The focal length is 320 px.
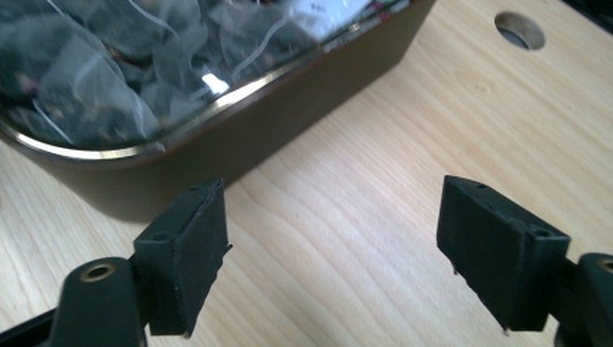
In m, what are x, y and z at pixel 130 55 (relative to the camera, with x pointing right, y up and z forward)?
(-0.075, 0.050, 0.134)

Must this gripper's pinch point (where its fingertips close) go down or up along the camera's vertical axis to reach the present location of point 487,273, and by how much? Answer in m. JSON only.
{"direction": "down", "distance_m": 0.017}

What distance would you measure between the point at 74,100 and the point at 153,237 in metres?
0.092

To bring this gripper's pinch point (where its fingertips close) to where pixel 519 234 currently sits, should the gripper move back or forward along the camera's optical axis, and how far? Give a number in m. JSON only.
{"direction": "back", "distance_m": 0.048}

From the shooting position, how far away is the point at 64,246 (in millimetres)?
145

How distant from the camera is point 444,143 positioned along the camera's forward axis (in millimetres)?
211

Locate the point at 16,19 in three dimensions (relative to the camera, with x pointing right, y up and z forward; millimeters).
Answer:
(-121, 64, 131)

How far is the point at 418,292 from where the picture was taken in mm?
165

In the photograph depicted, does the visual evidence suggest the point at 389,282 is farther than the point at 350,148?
No

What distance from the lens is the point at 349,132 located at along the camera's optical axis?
0.662 feet

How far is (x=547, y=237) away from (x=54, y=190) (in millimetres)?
197

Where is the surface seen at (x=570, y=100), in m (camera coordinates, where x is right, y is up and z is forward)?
(0.215, 0.059, 0.254)

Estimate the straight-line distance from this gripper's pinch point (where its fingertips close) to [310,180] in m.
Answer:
0.070

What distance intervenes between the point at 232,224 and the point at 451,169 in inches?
5.58

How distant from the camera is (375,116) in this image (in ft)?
0.692

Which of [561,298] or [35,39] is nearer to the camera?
[561,298]

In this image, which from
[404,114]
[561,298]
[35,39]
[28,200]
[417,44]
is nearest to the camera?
[561,298]

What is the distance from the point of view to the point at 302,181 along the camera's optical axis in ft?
0.593

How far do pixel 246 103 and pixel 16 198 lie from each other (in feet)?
0.414

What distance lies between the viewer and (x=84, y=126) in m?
0.117

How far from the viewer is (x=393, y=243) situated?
17.4 cm

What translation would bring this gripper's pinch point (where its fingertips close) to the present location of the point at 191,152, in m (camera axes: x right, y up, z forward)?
(-0.052, 0.014, 0.006)

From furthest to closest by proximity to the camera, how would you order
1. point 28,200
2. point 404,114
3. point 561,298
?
point 404,114, point 28,200, point 561,298

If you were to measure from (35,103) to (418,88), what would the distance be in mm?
219

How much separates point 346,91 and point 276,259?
0.108 m

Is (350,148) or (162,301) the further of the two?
(350,148)

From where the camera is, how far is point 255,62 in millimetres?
147
